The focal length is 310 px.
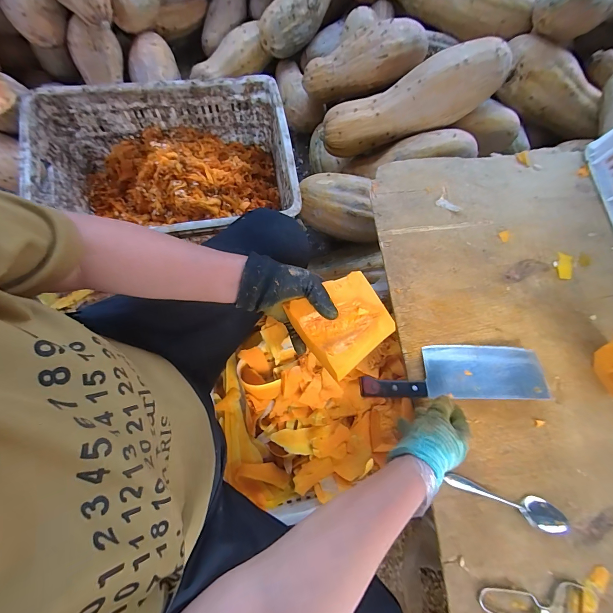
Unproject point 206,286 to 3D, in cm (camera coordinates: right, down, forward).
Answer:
(-11.4, -2.2, 35.0)

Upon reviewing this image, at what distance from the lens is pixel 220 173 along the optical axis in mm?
724

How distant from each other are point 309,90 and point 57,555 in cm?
91.8

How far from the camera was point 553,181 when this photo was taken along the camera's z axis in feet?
1.84

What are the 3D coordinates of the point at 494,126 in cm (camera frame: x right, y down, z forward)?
(40.9, -39.2, 67.0)

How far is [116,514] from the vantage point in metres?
0.19

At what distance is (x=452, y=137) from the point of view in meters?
0.63

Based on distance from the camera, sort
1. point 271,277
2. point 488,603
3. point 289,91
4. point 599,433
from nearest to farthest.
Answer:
point 271,277 → point 488,603 → point 599,433 → point 289,91

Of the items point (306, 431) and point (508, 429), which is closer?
point (508, 429)

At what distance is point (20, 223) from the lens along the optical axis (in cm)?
22.3

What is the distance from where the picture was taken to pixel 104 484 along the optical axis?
0.19m

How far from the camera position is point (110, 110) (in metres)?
0.65

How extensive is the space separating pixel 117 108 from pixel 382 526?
863mm

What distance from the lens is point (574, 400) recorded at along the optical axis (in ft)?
1.54

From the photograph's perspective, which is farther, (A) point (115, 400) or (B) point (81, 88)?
(B) point (81, 88)

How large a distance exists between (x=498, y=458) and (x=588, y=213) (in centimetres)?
45.7

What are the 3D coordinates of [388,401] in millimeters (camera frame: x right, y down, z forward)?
(146, 169, 548)

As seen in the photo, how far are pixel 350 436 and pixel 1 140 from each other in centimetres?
100.5

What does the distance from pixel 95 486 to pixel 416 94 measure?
2.532 ft

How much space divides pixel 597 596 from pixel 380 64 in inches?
39.07

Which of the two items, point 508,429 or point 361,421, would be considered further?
point 361,421

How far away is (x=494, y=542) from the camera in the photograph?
41.9 cm

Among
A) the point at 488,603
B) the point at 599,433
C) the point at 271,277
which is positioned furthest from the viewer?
the point at 599,433
